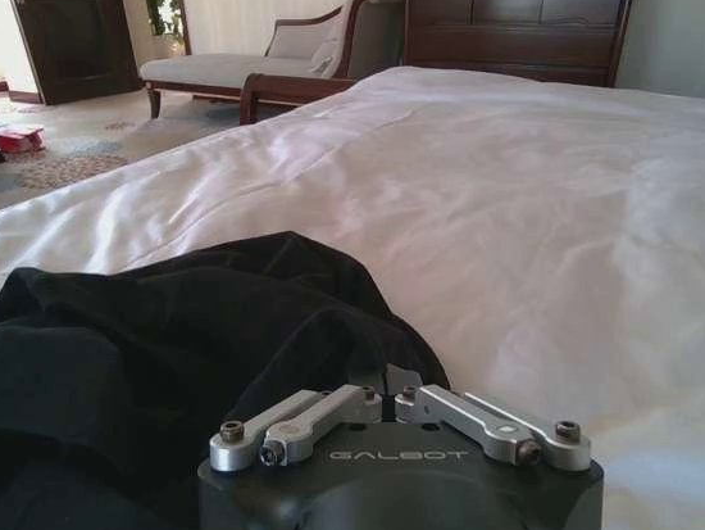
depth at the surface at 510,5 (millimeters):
2496
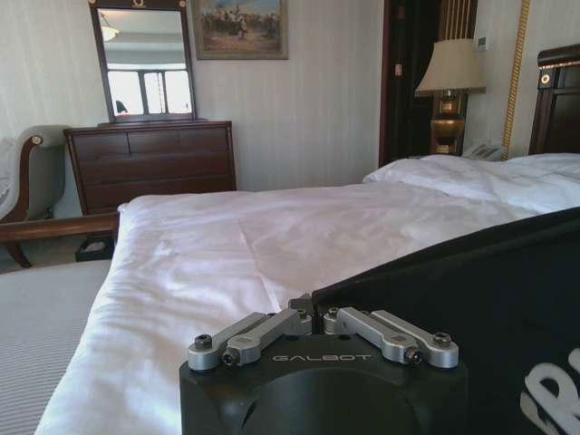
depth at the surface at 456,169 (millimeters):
1496
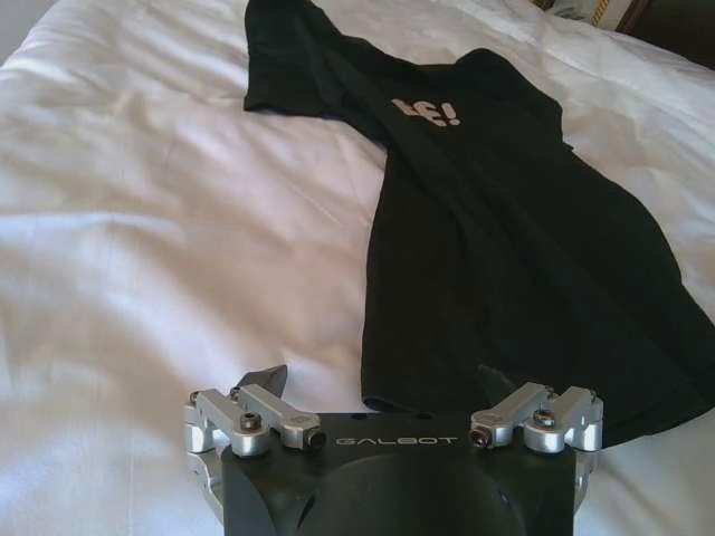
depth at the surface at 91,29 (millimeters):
506
